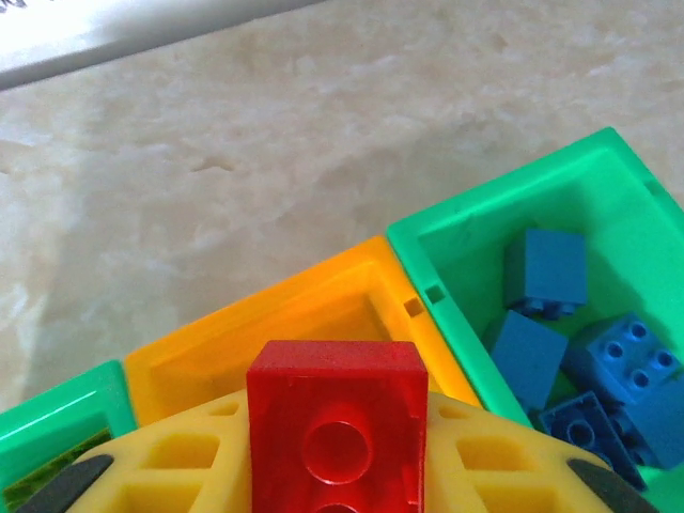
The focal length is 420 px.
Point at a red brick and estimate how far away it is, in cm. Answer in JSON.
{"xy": [337, 412], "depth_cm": 6.8}
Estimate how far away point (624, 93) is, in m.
0.293
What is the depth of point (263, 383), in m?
0.068
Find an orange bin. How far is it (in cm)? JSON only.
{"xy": [267, 331], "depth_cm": 19.9}
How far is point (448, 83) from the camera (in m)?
0.300
